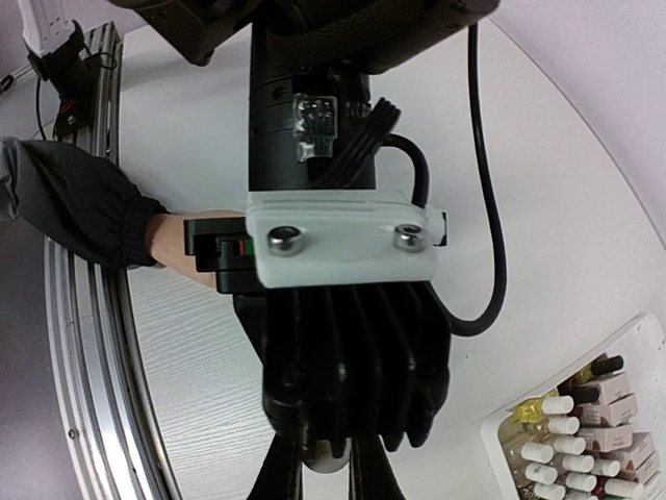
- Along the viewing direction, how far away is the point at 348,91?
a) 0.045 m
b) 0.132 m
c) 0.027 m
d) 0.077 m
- b
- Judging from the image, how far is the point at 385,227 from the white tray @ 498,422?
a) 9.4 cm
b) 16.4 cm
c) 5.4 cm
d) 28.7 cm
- d
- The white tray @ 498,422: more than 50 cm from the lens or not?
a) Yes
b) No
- b
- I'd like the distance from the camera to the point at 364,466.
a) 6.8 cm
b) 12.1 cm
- a
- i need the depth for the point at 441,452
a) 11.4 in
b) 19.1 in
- a
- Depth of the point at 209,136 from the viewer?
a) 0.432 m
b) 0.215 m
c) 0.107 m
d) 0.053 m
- a
